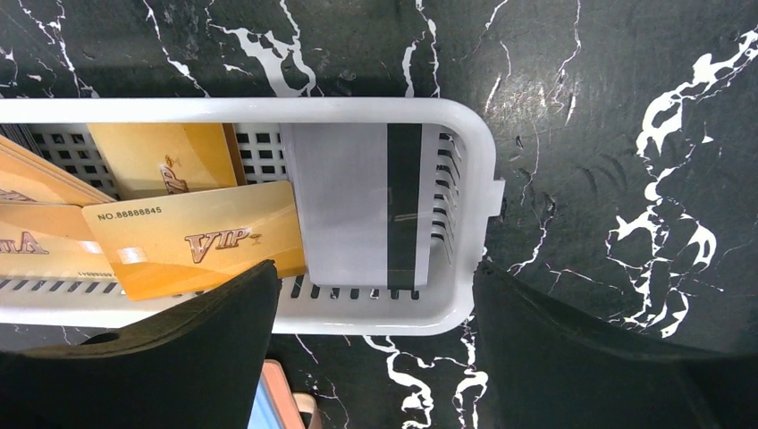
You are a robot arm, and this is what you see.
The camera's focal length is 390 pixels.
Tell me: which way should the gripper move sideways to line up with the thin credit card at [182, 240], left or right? left
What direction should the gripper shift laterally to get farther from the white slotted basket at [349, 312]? right
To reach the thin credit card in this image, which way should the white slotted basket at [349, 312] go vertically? up
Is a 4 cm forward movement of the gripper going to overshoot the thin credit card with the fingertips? Yes.
